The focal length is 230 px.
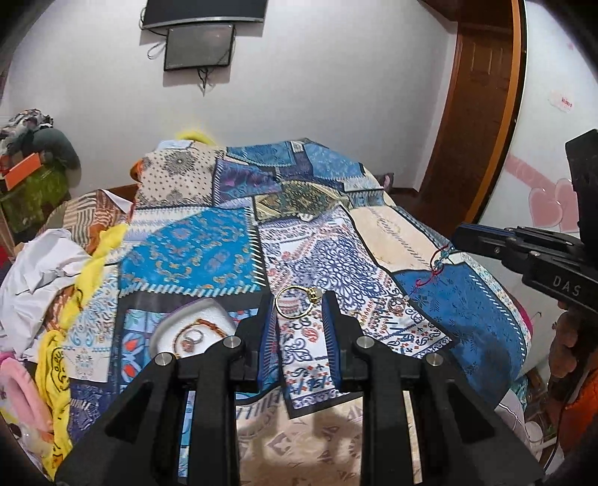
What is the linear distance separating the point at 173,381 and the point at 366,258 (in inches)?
11.87

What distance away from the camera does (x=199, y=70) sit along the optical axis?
0.98 metres

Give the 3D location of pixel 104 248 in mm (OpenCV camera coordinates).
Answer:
(-436, 17, 375)

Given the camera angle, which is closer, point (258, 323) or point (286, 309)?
point (258, 323)

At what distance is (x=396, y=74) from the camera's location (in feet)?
4.46

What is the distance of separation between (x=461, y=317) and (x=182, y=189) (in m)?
0.64

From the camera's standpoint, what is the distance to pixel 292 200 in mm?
525

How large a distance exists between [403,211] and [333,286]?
35.1 centimetres

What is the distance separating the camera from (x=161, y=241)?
1.035 feet

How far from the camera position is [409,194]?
223.4 centimetres

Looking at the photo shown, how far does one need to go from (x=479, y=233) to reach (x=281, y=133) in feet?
5.01

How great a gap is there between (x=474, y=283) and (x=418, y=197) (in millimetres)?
2164

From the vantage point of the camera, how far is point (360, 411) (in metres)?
0.14

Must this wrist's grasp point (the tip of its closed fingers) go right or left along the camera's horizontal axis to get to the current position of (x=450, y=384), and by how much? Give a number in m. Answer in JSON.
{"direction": "right", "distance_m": 0.049}

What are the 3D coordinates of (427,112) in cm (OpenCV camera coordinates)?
(120.4, -120.9, 167.3)

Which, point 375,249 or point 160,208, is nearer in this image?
point 375,249

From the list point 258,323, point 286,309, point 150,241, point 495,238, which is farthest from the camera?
point 150,241

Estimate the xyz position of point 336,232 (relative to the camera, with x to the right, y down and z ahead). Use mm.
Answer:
(55, -12, 341)

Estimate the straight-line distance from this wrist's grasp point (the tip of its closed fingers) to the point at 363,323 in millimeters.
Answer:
129

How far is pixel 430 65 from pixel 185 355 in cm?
242.4

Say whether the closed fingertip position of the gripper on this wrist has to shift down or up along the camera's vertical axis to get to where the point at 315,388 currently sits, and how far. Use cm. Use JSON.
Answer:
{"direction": "down", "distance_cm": 8.5}

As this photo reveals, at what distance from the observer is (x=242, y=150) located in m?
0.79

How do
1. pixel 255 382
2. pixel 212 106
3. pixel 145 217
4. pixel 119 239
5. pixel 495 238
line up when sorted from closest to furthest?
pixel 255 382, pixel 495 238, pixel 119 239, pixel 145 217, pixel 212 106

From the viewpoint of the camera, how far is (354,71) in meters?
1.28

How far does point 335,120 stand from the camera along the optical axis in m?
1.50

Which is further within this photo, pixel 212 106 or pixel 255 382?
pixel 212 106

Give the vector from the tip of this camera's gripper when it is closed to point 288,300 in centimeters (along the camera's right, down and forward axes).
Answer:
(-1.3, 3.7, 14.3)
